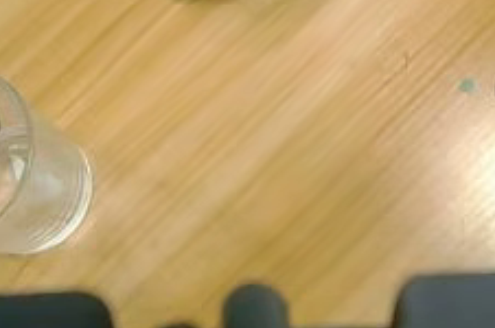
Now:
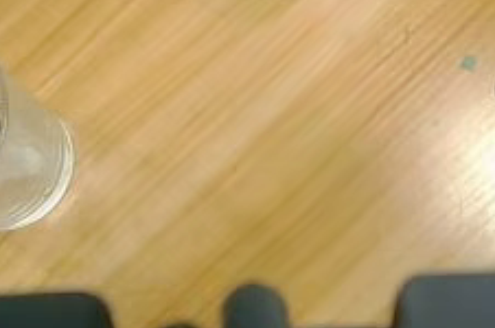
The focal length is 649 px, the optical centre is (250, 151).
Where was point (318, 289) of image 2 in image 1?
[326, 305]
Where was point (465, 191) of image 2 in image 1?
[466, 208]
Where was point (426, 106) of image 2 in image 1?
[426, 127]
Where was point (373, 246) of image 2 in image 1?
[379, 262]
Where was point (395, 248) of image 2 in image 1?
[400, 264]
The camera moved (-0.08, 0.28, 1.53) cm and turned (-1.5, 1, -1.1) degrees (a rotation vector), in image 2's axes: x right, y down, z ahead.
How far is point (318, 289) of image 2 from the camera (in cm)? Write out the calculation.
In image 1: (326, 305)
Lens distortion: small
With the camera's turn undone = (326, 305) rotated by (1.5, -1, 1.1) degrees = (311, 288)
Parallax in x = 311 - 318 = -7 px, too small to triangulate
Depth by eye: about 29.2 cm
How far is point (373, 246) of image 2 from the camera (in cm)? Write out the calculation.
In image 1: (379, 262)
Lens distortion: small
With the camera's turn undone = (379, 262) rotated by (1.5, -1, 1.1) degrees = (365, 247)
Parallax in x = 365 - 373 = -8 px, too small to triangulate
Depth by eye: about 29.4 cm
